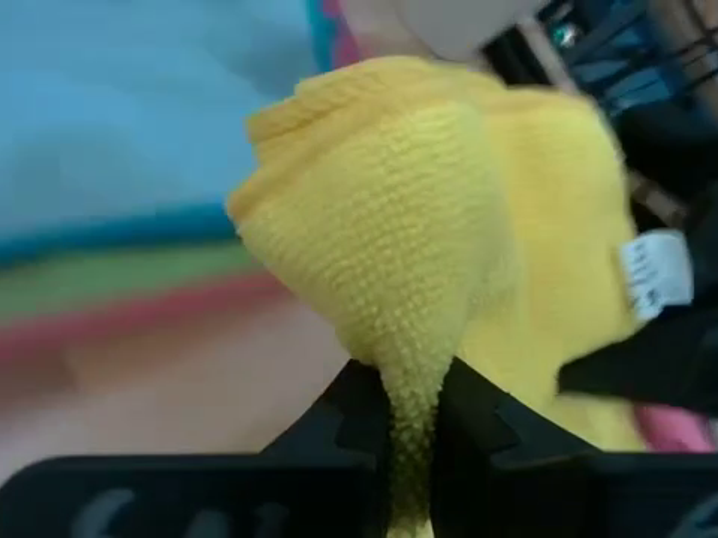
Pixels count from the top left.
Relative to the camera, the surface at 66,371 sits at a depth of 182 millimetres.
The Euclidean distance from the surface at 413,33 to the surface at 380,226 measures 417 millimetres.
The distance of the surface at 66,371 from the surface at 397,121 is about 167 millimetres.
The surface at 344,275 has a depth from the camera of 84 millimetres.
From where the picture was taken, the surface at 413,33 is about 442 millimetres away.
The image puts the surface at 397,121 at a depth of 83 millimetres.
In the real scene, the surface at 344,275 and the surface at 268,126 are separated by 34 millimetres, point to point.
